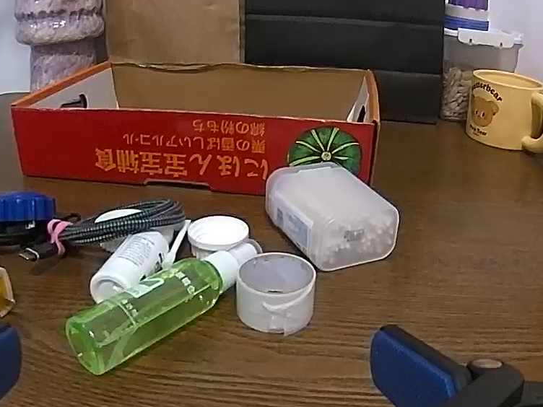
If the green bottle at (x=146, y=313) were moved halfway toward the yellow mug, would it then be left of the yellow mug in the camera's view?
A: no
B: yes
B
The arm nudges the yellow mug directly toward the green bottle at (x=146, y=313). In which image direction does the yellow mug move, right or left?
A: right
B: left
B
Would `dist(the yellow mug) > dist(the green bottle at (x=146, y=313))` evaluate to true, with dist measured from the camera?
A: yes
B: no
A
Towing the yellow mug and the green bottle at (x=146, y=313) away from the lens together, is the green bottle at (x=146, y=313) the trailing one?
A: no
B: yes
B
